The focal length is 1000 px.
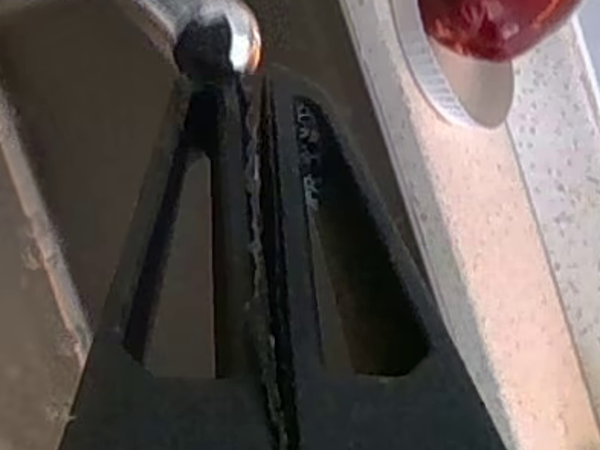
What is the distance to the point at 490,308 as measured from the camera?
47.2 centimetres

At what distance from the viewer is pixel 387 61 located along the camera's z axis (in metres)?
0.434

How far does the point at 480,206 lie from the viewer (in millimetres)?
484

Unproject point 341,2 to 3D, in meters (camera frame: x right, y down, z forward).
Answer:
(0.017, -0.096, 0.426)

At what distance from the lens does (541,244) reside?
0.543 m

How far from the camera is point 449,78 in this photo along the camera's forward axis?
0.448 meters

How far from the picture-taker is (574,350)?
0.557 meters

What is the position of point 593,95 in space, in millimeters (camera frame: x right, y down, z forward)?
(144, -66, 521)

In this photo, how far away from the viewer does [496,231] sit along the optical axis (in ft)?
1.631

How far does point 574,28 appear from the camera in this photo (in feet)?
1.684

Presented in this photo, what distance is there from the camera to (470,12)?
42.8 centimetres
